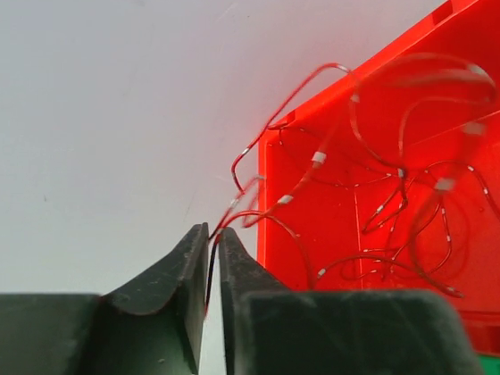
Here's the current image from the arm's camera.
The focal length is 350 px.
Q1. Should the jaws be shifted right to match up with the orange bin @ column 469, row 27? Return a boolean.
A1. True

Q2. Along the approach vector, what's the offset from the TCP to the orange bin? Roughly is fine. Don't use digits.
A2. Four centimetres

